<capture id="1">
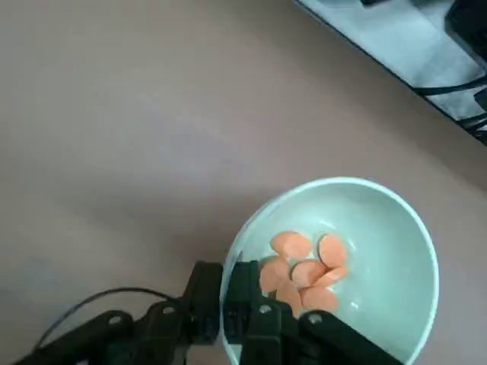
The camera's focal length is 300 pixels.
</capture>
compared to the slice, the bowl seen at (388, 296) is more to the right in this shot.
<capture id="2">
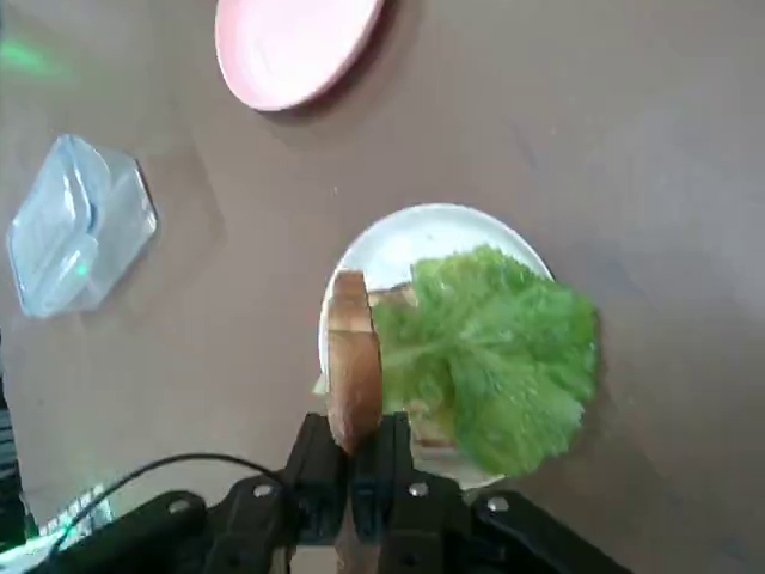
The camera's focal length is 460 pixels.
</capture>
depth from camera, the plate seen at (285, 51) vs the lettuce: farther
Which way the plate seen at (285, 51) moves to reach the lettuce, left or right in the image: right.
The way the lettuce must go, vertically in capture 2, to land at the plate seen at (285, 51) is up.
